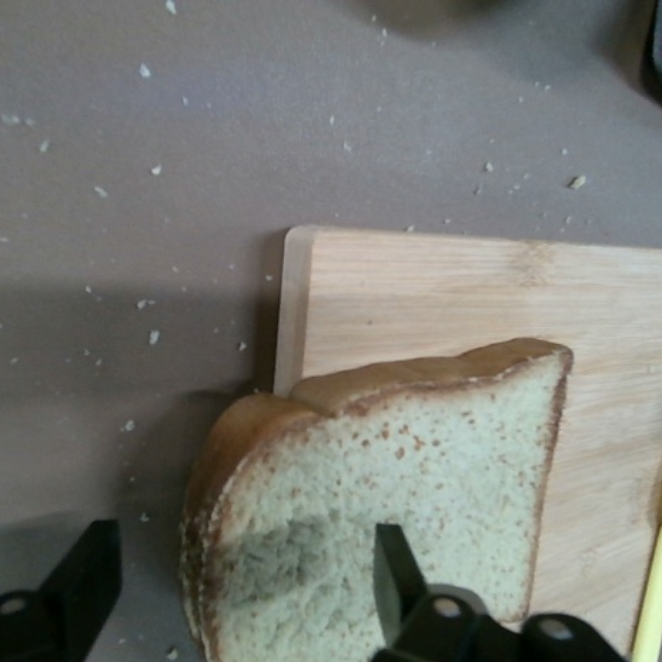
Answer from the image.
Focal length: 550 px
The gripper should point straight at the bread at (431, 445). How far must it move in each in-plane direction?
Right 2.2 inches; up 1.0 inches.
Quick sanity check: is the cutting board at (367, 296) closer than 2.1 inches to the end effector tips?
No.
Given the gripper's current pointing direction, how far ahead of the fingertips is the bread?
Around 0.5 inches.
